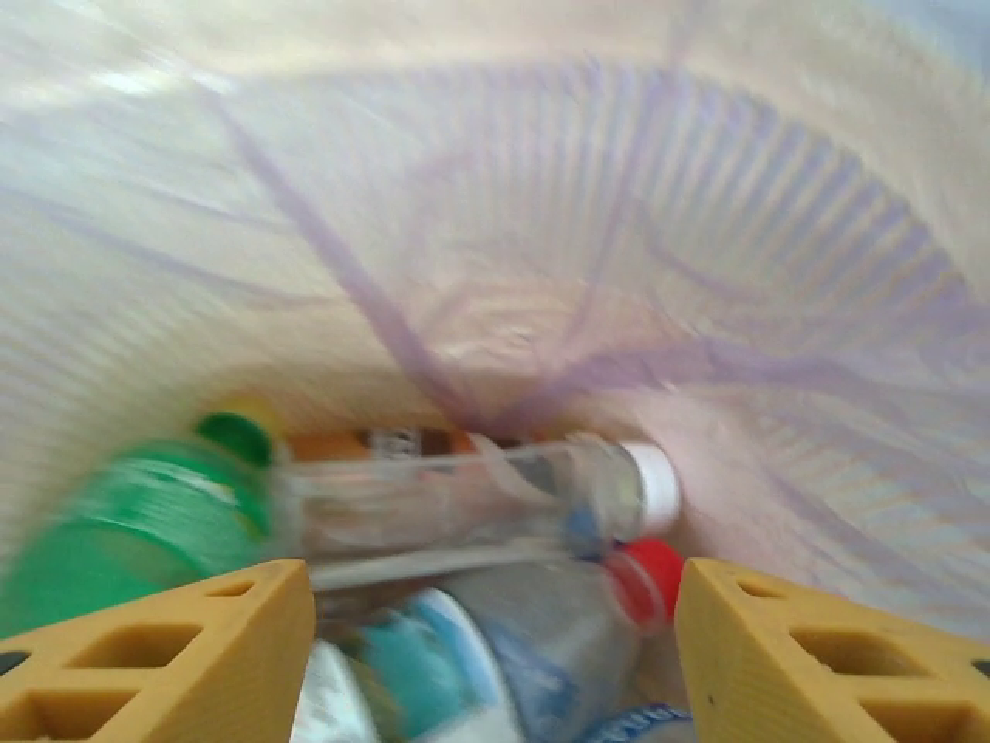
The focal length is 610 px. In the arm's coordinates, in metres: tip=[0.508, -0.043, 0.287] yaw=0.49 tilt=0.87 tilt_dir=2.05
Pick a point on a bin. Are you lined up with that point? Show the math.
Bin: pixel (619, 232)
Spot straight below the gripper: (495, 607)
Error right in the image ≈ 0.034 m
Error up in the image ≈ 0.096 m
Image right, in the arm's axes = (cos(yaw), sin(yaw)) = (cos(0.49), sin(0.49)) = (0.882, 0.471)
Image up, in the arm's axes = (-sin(yaw), cos(yaw)) = (-0.471, 0.882)
Move = error right × image right + error up × image up = 0.034 × (0.882, 0.471) + 0.096 × (-0.471, 0.882) = (-0.015, 0.101) m
New position = tip + move = (0.508, -0.043) + (-0.015, 0.101) = (0.493, 0.058) m
Length of the move = √((-0.015)² + 0.101²) = 0.102 m
Lined up (within 0.02 m)? 0.102 ≥ 0.02, so no
